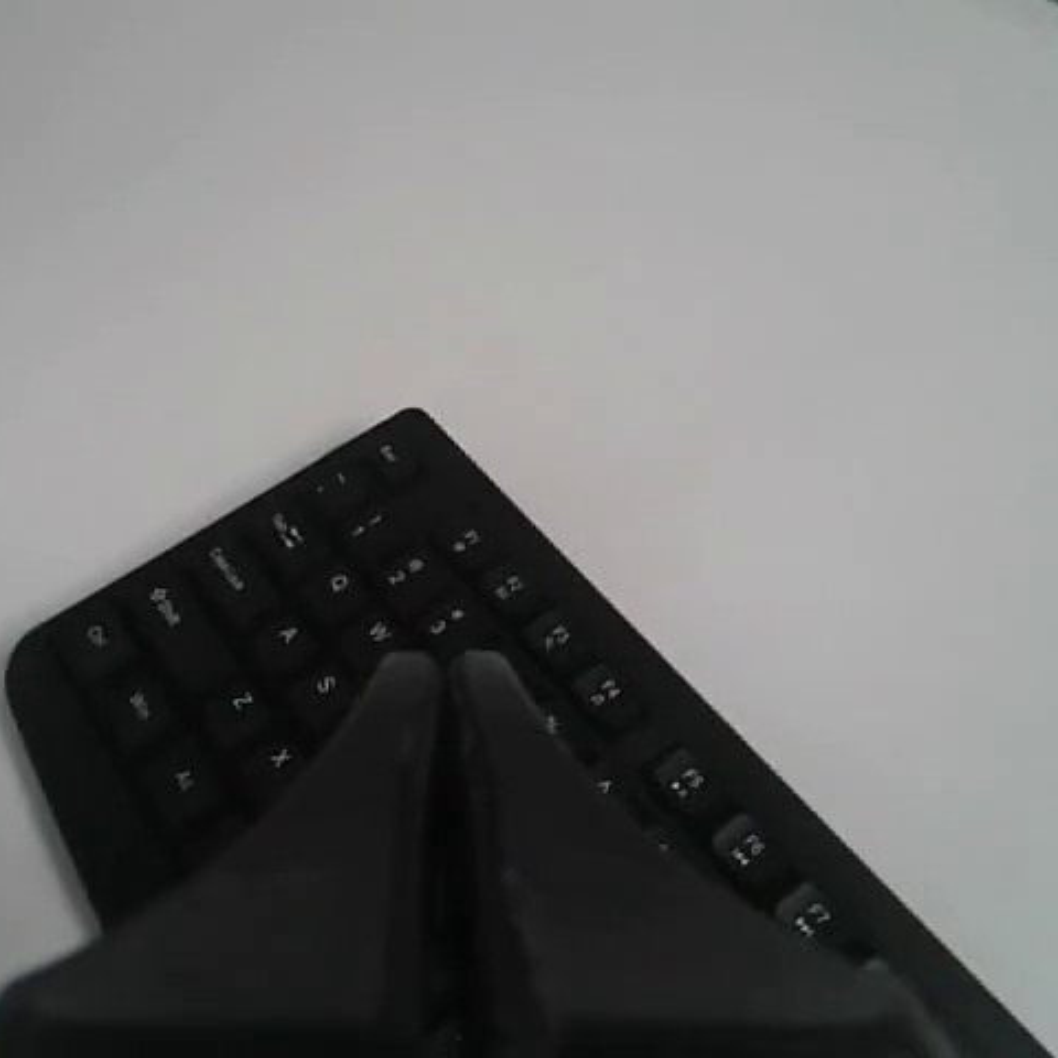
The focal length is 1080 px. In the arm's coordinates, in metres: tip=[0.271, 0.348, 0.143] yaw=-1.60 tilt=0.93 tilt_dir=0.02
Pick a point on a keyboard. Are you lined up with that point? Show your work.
Keyboard: at (177, 695)
Where the gripper would land if lowered vertically: (466, 994)
Gap right in the picture ~ -0.073 m
Gap up in the picture ~ 0.068 m
Picture right, in the arm's axes = (cos(yaw), sin(yaw)) = (cos(-1.60), sin(-1.60)) = (-0.029, -1.000)
Picture up, in the arm's axes = (-sin(yaw), cos(yaw)) = (1.000, -0.029)
Move = gap right * picture right + gap up * picture up = -0.073 * (-0.029, -1.000) + 0.068 * (1.000, -0.029) = (0.070, 0.071) m
Goal = tip + move = (0.271, 0.348) + (0.070, 0.071) = (0.341, 0.419) m
Length of the move = sqrt(0.070**2 + 0.071**2) = 0.100 m
Lined up (within 0.02 m)? 0.100 >= 0.02, so no
